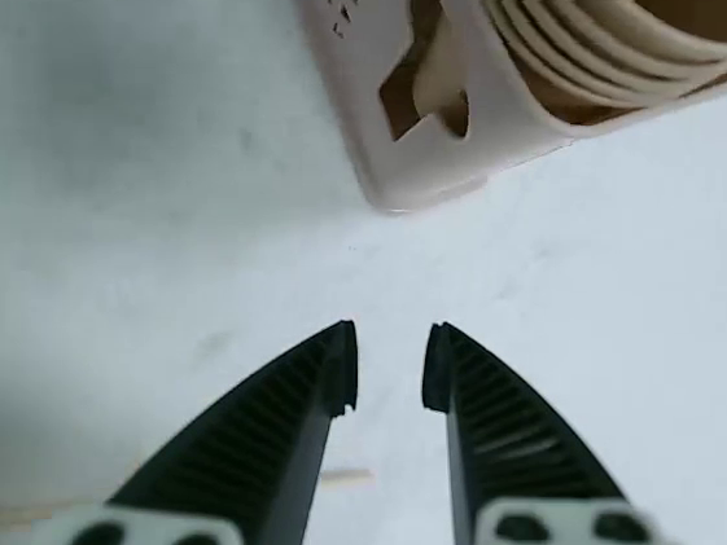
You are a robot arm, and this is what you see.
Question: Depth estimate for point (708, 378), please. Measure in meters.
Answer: Maybe 0.337m.

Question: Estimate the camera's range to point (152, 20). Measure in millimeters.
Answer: That's 273mm.

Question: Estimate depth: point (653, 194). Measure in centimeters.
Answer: Maybe 33.6cm.

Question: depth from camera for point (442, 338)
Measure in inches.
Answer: Somewhere near 5.2in.

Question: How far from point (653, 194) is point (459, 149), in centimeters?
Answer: About 20.4cm.

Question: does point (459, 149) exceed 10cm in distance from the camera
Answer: yes

